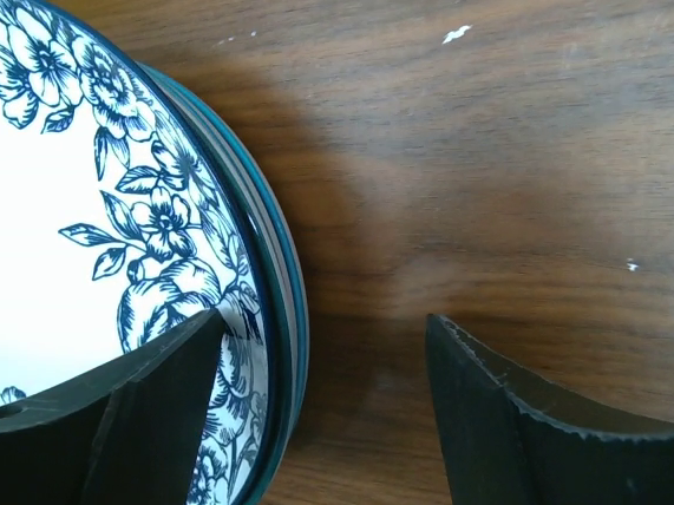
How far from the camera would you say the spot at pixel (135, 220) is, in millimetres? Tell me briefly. It's roughly 153 mm from the lens.
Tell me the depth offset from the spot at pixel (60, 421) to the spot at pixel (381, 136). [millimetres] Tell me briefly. 88 mm farther.
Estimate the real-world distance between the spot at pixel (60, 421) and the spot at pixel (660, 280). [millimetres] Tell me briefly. I'd say 150 mm.
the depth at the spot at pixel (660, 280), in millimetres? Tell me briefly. The camera is 131 mm from the spot at pixel (660, 280).
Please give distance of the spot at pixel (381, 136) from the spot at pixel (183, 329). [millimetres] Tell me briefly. Around 88 mm, point to point.
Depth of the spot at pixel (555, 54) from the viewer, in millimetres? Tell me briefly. The depth is 131 mm.
